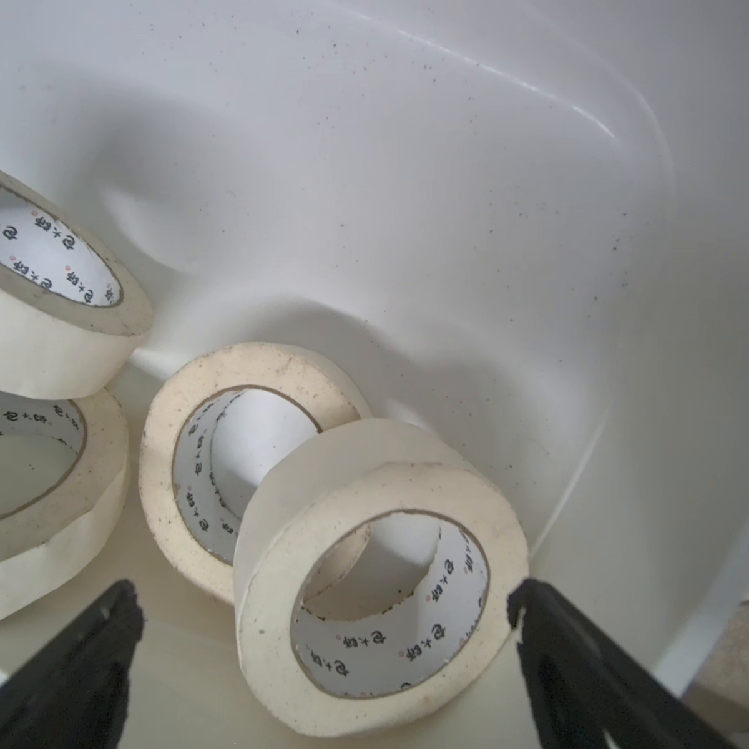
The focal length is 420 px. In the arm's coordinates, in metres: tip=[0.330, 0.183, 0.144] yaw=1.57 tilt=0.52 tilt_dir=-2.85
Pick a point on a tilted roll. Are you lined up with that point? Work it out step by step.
Tilted roll: pixel (380, 583)
Spot straight below the gripper: (357, 534)
Offset right in the image ≈ 0.003 m
Offset up in the image ≈ -0.048 m
Image right, in the arm's axes = (cos(yaw), sin(yaw)) = (cos(1.57), sin(1.57)) = (0.001, 1.000)
Image up, in the arm's axes = (-sin(yaw), cos(yaw)) = (-1.000, 0.001)
Move = offset right * image right + offset up * image up = 0.003 * (0.001, 1.000) + (-0.048) * (-1.000, 0.001) = (0.048, 0.003) m
Target = tip + move = (0.330, 0.183) + (0.048, 0.003) = (0.378, 0.186) m
Distance to move = sqrt(0.048^2 + 0.003^2) = 0.048 m
Lined up (within 0.02 m)? 0.048 >= 0.02, so no
